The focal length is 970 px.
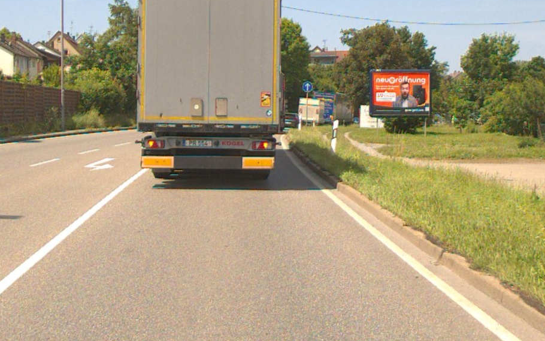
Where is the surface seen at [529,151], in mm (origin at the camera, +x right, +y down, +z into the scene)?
(10402, -742, 39537)

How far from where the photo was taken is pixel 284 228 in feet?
39.6

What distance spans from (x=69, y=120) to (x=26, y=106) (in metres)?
7.52

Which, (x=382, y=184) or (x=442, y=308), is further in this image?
(x=382, y=184)

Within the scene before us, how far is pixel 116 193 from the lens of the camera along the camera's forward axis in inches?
643

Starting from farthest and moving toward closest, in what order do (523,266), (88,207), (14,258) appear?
(88,207) > (14,258) > (523,266)

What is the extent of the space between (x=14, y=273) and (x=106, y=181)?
1028cm

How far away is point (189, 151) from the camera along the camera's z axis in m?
17.9

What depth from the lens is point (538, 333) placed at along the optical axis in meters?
6.64

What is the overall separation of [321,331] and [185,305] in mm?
1196

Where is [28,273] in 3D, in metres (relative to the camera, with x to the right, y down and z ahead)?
(-2.20, 0.88, 8.73)

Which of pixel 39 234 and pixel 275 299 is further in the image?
pixel 39 234

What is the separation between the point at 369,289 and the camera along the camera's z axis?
817 centimetres

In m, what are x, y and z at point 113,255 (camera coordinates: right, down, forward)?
(-1.62, 0.82, 9.88)

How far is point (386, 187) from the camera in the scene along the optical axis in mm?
15607

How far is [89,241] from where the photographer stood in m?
10.8

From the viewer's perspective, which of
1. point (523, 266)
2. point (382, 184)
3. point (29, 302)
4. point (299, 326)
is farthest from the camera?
point (382, 184)

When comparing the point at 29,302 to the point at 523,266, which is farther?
the point at 523,266

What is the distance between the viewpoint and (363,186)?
15645 millimetres

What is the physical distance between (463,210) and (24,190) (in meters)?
8.12

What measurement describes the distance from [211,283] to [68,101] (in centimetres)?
4559

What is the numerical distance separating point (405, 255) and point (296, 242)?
4.90ft

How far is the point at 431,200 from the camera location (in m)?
13.1
